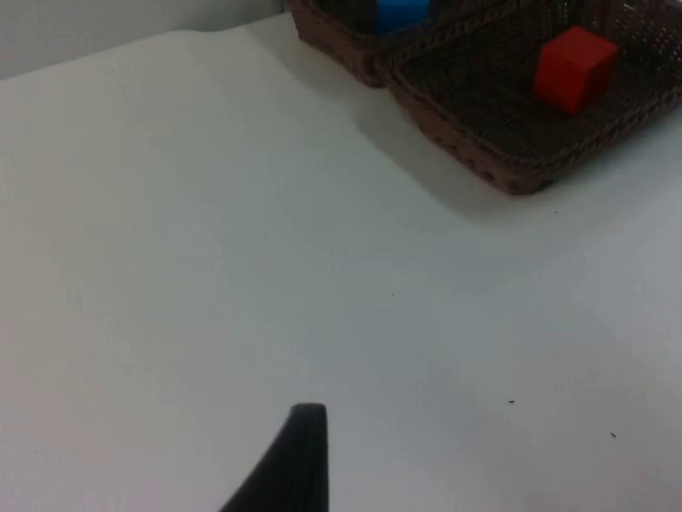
How wide is the red cube from the gripper's point of view? A rough figure will do. 70 millimeters.
